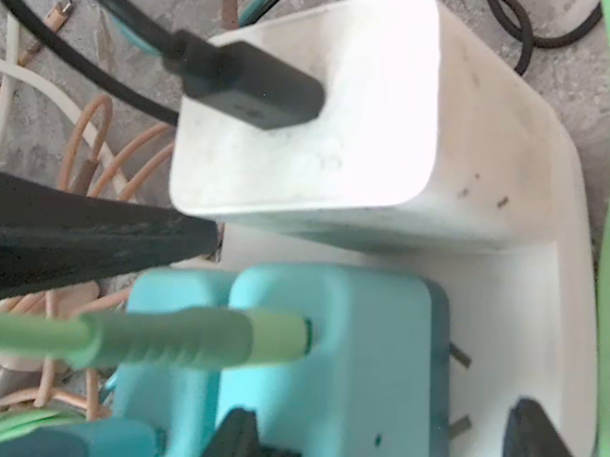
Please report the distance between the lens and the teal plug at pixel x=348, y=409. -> About 103 mm
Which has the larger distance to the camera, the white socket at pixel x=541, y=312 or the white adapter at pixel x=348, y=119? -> The white socket
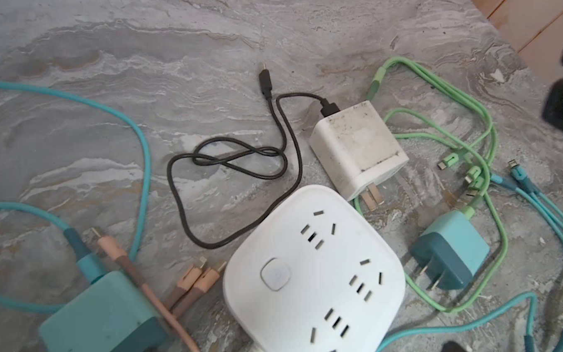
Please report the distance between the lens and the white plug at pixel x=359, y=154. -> About 201 mm
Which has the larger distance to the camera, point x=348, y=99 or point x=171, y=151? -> Point x=348, y=99
